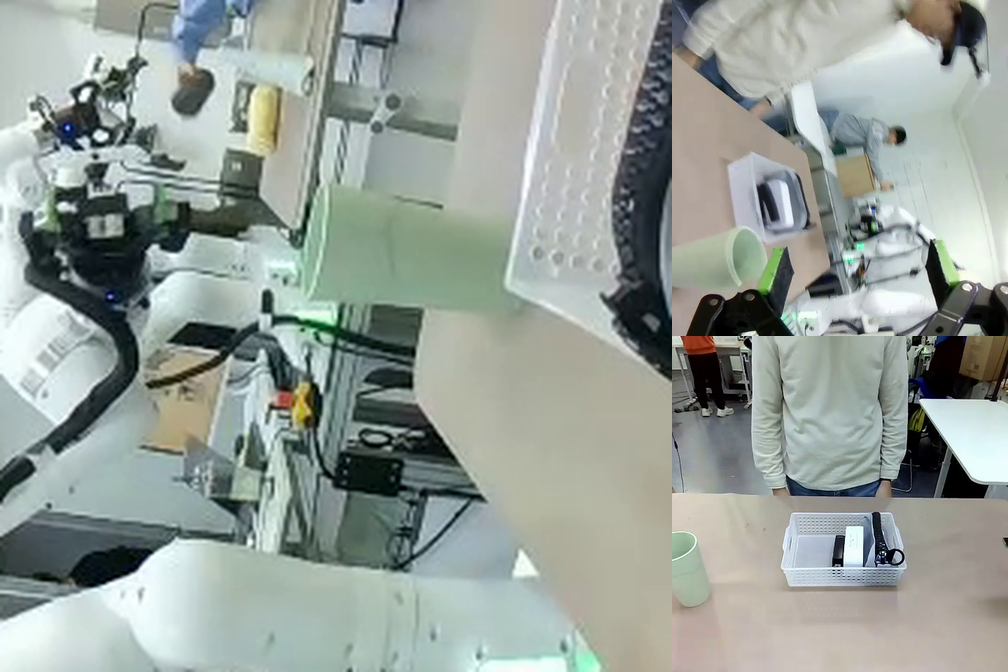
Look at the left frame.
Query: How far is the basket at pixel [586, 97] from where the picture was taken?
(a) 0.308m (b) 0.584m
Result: b
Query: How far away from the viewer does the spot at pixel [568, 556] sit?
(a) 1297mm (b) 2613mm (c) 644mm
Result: c
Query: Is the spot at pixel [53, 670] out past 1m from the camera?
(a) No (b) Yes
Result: a
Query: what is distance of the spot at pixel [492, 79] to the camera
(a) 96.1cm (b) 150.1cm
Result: a
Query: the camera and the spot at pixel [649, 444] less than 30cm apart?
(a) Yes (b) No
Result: b
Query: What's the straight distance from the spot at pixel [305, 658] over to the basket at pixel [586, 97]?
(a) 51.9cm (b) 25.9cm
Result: a
